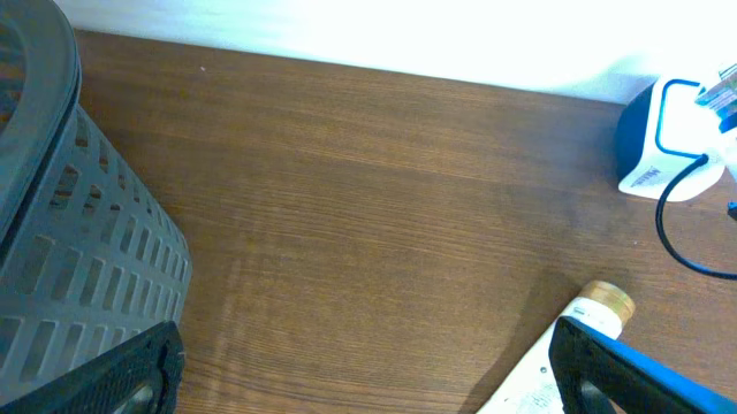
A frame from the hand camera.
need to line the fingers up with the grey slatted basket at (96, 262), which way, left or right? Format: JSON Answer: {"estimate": "left"}
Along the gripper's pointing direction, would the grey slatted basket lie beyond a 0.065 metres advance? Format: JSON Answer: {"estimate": true}
